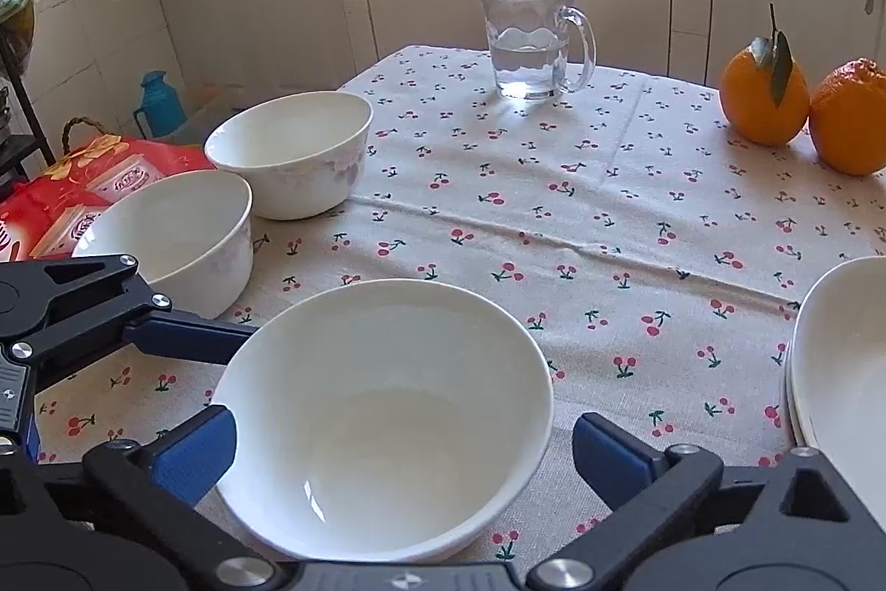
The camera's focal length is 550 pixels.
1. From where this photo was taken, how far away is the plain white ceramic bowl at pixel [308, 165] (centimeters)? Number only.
29.4
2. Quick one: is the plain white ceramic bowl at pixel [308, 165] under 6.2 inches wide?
yes
